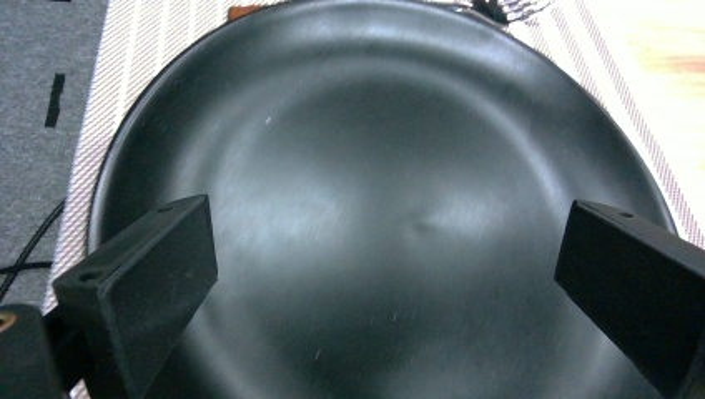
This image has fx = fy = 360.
Q1. Depth reading at the dark plate at 373,192? A rough figure will do.
A1. 151 millimetres

Q2. does the camera sit more than 100 millimetres from point 491,152
A2. yes

Q3. Which sits in front relative to the camera, point 168,336 or point 341,25?
A3. point 168,336

Q4. Depth check: is point 589,115 in front of point 456,333 from the camera's point of view?
A4. no

Q5. Which has the lower depth value, point 672,306 or point 489,148?
A5. point 672,306

Q6. The dark plate at 373,192 from point 589,115, distance? A rough figure will do.
A6. 110 millimetres

